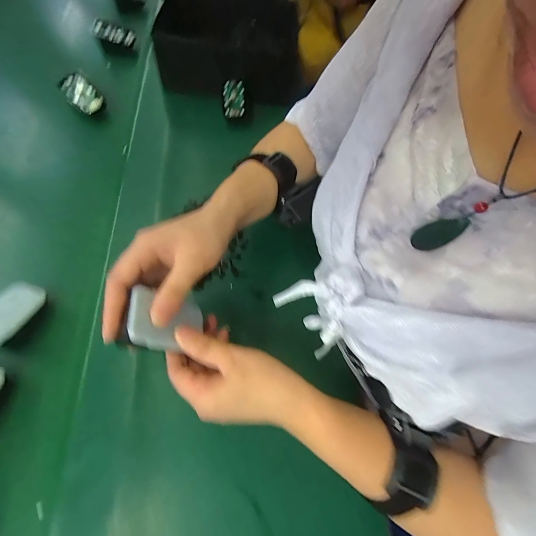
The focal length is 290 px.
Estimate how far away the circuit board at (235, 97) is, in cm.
49.5
